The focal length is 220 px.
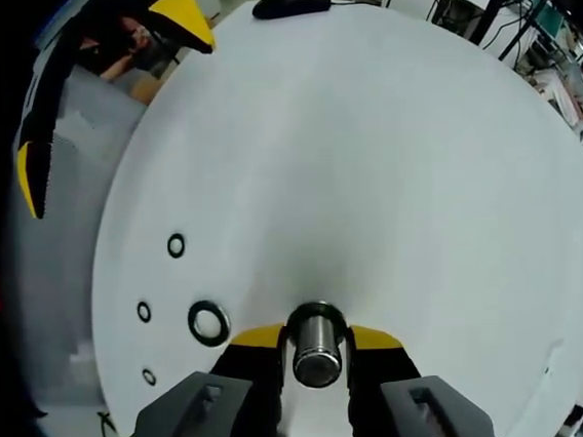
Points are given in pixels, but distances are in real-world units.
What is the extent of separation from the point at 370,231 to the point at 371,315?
56 millimetres

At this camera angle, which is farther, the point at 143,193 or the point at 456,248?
the point at 143,193

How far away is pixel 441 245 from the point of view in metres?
0.13

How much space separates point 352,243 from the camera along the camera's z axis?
0.14m

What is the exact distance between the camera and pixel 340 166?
0.15m

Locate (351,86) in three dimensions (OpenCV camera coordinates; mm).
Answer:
(50, -117, 161)

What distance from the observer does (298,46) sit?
182mm

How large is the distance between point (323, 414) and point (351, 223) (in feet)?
0.48

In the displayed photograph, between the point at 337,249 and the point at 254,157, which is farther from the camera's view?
the point at 254,157

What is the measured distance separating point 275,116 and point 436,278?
0.17 meters

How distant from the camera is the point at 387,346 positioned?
0.236ft

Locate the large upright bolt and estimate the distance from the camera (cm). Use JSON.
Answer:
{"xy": [316, 349], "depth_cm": 7.0}

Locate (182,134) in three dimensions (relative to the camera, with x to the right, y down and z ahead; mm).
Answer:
(-102, -78, 173)

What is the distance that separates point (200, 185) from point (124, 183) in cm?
10.4

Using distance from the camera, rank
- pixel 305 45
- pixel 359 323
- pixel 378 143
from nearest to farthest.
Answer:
pixel 359 323 → pixel 378 143 → pixel 305 45

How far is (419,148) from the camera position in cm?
14.3

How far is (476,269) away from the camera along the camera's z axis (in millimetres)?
118

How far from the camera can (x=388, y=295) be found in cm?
12.5
